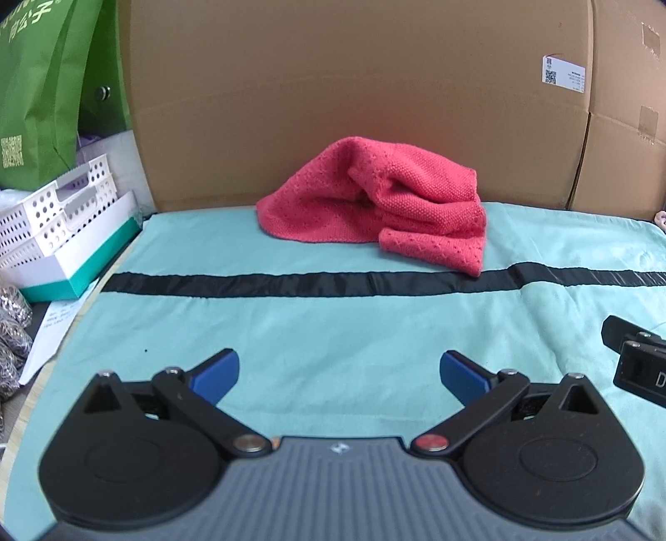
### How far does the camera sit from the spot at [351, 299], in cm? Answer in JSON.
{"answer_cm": 26.7}

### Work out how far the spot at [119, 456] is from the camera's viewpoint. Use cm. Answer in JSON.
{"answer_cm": 4.5}

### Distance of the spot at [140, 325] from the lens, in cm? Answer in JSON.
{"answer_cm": 23.8}

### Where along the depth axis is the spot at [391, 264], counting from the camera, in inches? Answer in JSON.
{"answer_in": 11.9}

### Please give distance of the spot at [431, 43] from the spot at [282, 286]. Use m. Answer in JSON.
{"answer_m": 0.329}

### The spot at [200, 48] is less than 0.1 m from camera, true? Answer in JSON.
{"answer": false}

